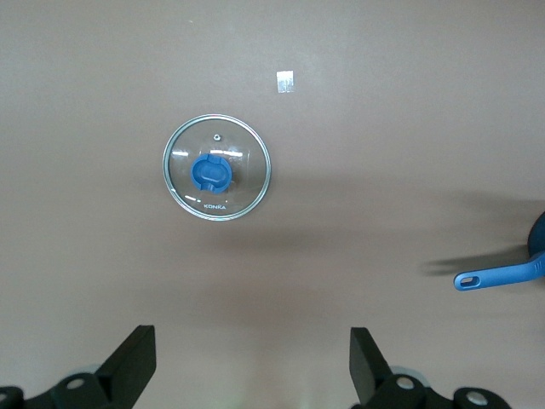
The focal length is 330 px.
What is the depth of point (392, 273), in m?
0.584
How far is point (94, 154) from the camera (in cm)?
52.7
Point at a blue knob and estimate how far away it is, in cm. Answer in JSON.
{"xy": [210, 169], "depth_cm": 48.0}
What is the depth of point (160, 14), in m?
0.475
